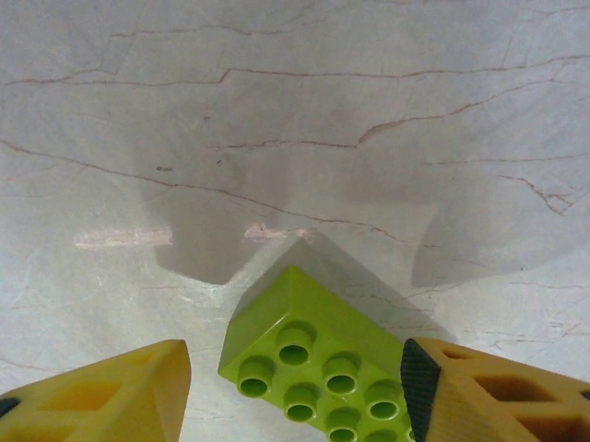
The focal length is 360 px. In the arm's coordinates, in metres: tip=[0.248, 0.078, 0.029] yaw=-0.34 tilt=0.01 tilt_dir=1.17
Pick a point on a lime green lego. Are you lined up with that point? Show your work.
Lime green lego: pixel (301, 350)
Going straight down, the gripper lands at: (296, 358)
Gap right in the picture ~ 0.001 m
Gap up in the picture ~ 0.001 m
Picture right, in the arm's axes = (cos(yaw), sin(yaw)) = (cos(-0.34), sin(-0.34)) = (0.943, -0.333)
Picture up, in the arm's axes = (-sin(yaw), cos(yaw)) = (0.333, 0.943)
Move = gap right * picture right + gap up * picture up = 0.001 * (0.943, -0.333) + 0.001 * (0.333, 0.943) = (0.001, 0.001) m
Goal = tip + move = (0.248, 0.078) + (0.001, 0.001) = (0.249, 0.079) m
Distance to move = sqrt(0.001**2 + 0.001**2) = 0.001 m
Lined up (within 0.02 m)? 0.001 < 0.02, so yes
